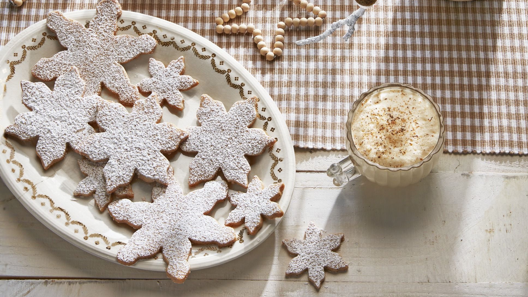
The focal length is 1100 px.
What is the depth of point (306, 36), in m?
1.267
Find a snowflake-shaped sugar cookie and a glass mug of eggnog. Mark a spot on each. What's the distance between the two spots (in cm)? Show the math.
Snowflake-shaped sugar cookie: pixel (173, 225), depth ≈ 113.1 cm
Glass mug of eggnog: pixel (391, 137), depth ≈ 114.7 cm
Difference across the image ≈ 24.2 cm
Depth difference = 114.7 − 113.1 = 1.6 cm
Straight-line distance = √(difference across the image² + depth difference²) = √(24.2² + 1.6²) = 24.3 cm
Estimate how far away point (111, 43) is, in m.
1.214
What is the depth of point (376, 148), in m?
1.141
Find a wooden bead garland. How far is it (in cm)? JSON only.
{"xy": [282, 24], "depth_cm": 126.1}
